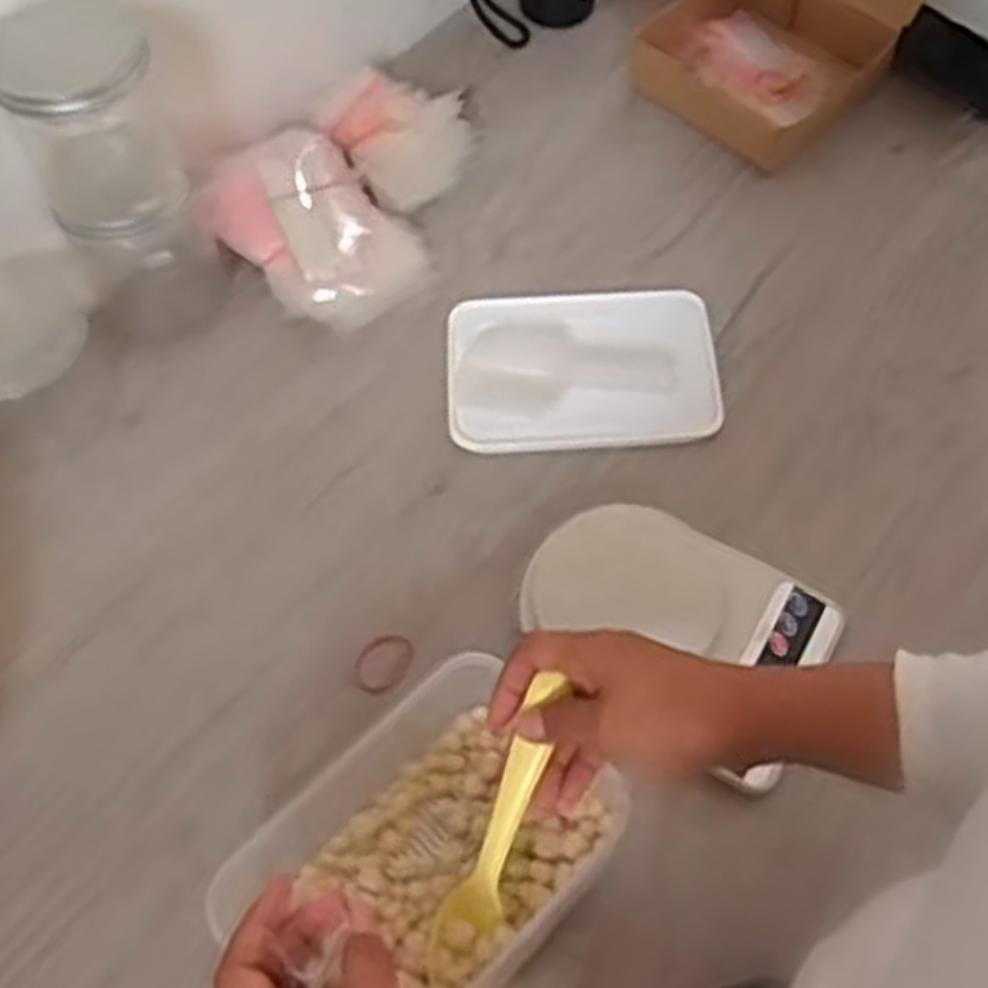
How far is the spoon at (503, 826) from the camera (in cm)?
56.3
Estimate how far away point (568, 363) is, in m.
0.82
